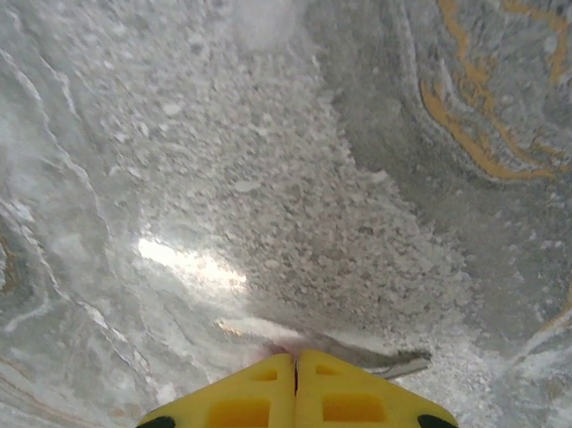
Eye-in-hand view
Which is closer to the camera if you compare the surface at 217,392 and the surface at 81,285?
Answer: The surface at 217,392
The surface at 59,408 and the surface at 53,161: which one is nearer to the camera?
Answer: The surface at 53,161
Tell me which of the surface at 320,88 and the surface at 238,324 is more distant from the lens.
Answer: The surface at 238,324
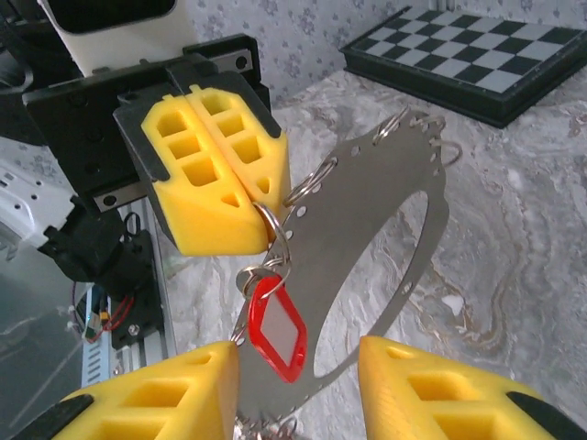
Which is closer to the camera if you compare the surface at 157,73 and the surface at 503,39?
Answer: The surface at 157,73
The surface at 204,375 and the surface at 250,60: which one is nearer to the camera?
Answer: The surface at 204,375
Tell me which of the surface at 353,115 and the surface at 457,320 is more distant from the lens.
Answer: The surface at 353,115
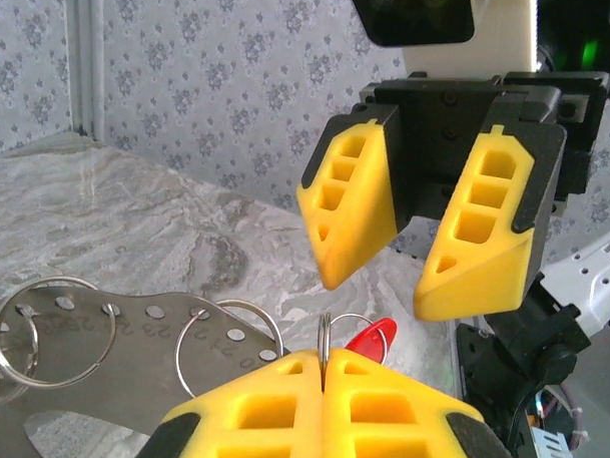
Which is closer to the camera if you compare the surface at 382,220 and the surface at 176,39?
Answer: The surface at 382,220
The surface at 127,237 and the surface at 546,214: which one is nearer to the camera?
Answer: The surface at 546,214
Tell me which of the surface at 505,88 and the surface at 158,251 is more distant from the lens.
Answer: The surface at 158,251
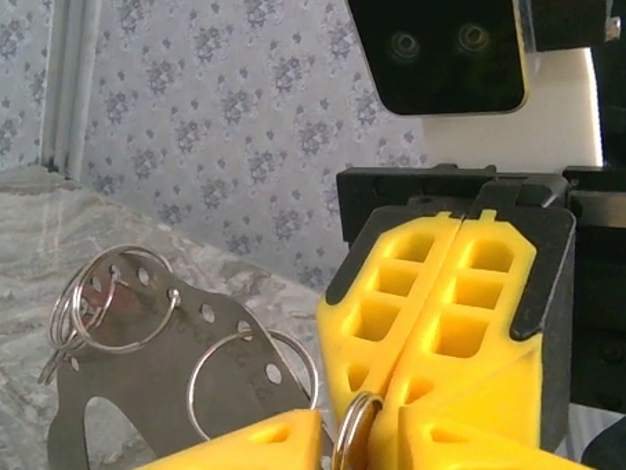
Which is closer to the camera if you compare the surface at 453,61 and the surface at 89,129?
Answer: The surface at 453,61
The surface at 531,408 and the surface at 46,278: which one is nearer to the camera?
Answer: The surface at 531,408
Tell me which of the surface at 44,217 and the surface at 373,192 is more distant from the lens.
Answer: The surface at 44,217
